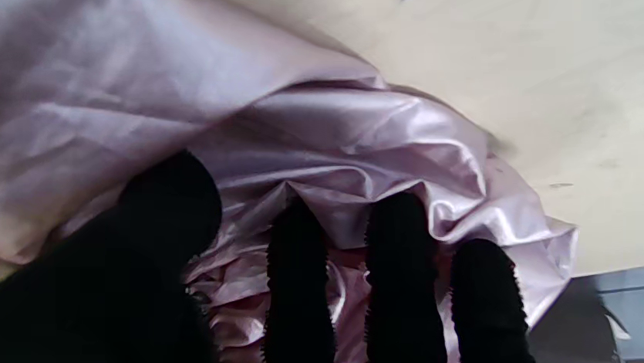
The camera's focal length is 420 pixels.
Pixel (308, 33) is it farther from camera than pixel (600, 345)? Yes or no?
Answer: No.
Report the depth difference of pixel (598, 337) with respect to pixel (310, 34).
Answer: About 28.2 cm.
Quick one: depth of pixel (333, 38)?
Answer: About 10.0 cm.
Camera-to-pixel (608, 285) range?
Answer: About 38.5 cm.
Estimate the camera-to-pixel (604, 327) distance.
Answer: About 38.1 cm.
